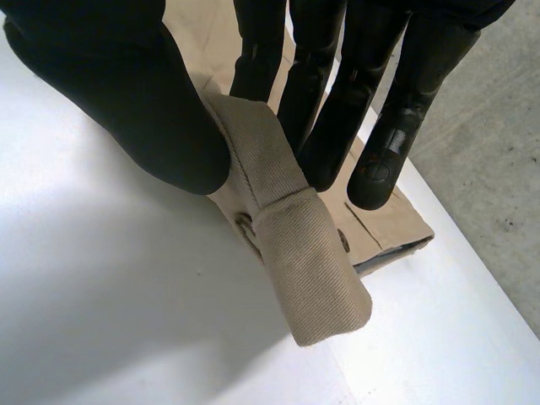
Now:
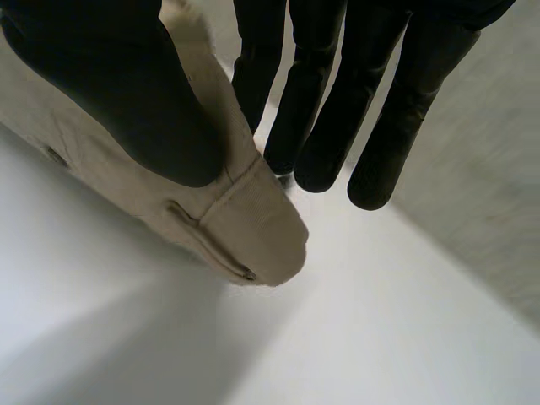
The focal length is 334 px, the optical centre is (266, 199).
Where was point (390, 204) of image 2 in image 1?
[498, 266]
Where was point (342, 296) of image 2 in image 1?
[452, 360]
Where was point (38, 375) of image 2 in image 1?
[192, 358]
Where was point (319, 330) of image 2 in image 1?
[431, 393]
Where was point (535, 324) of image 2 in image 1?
out of view
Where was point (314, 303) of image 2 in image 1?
[426, 359]
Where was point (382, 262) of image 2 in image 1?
[489, 332]
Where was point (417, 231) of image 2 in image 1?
[523, 306]
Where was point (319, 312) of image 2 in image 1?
[431, 372]
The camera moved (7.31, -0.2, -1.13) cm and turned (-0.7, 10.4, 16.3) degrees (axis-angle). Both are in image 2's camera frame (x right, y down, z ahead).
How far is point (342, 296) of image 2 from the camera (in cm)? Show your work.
Same point in image 1: (452, 360)
Lens distortion: small
Corrected for the turn = (452, 360) rotated by (0.7, -10.4, -16.3) degrees = (412, 296)
Disparity in x = 412 - 342 = 70 px
Pixels from centre = 412 - 266 = 146 px
Depth = (focal length × move right - pixels from centre × move ahead) / disparity = (334 × 7.31 - 146 × (-1.13)) / 70 = (2441.54 - (-164.98)) / 70 = 2606.52 / 70 = 37.2 cm
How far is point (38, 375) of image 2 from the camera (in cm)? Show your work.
Same point in image 1: (192, 358)
Lens distortion: small
Corrected for the turn = (192, 358) rotated by (0.7, -10.4, -16.3) degrees = (177, 384)
Disparity in x = 177 - 38 = 139 px
Pixels from centre = 177 - 266 = -89 px
Depth = (focal length × move right - pixels from centre × move ahead) / disparity = (334 × 7.31 - (-89) × (-1.13)) / 139 = (2441.54 - 100.57) / 139 = 2340.97 / 139 = 16.8 cm
